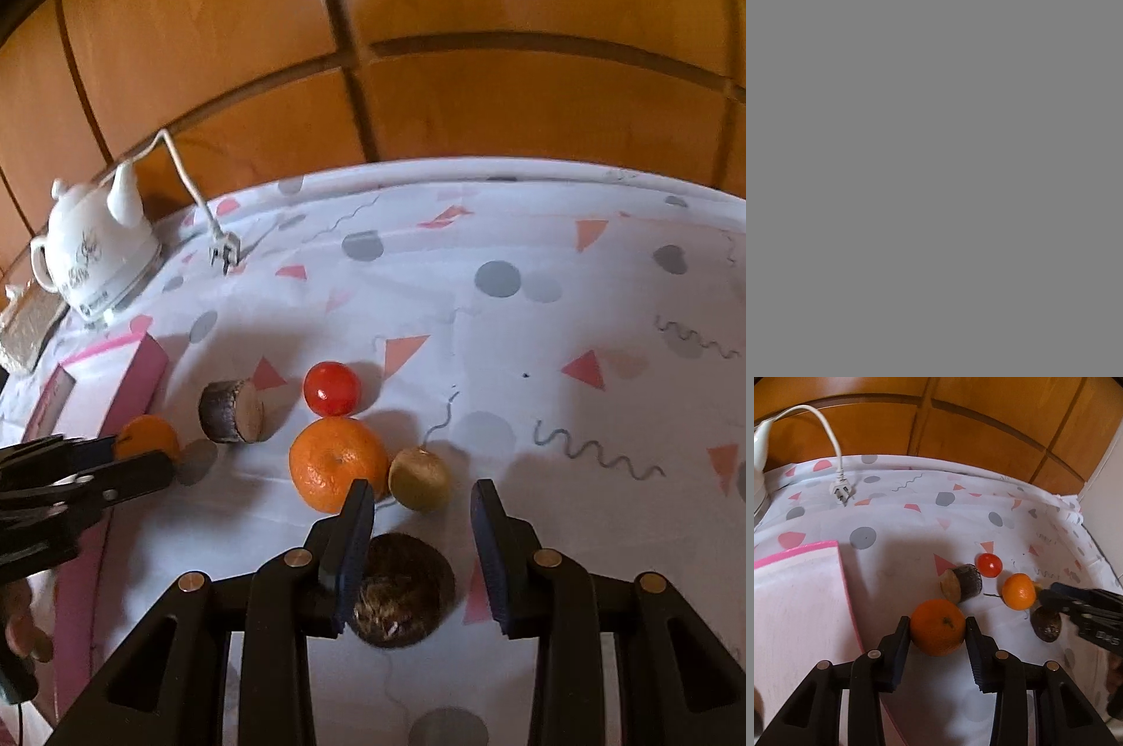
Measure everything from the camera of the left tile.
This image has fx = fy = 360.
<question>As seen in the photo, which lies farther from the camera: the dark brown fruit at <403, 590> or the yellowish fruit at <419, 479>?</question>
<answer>the yellowish fruit</answer>
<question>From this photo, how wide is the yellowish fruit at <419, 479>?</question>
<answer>0.025 m</answer>
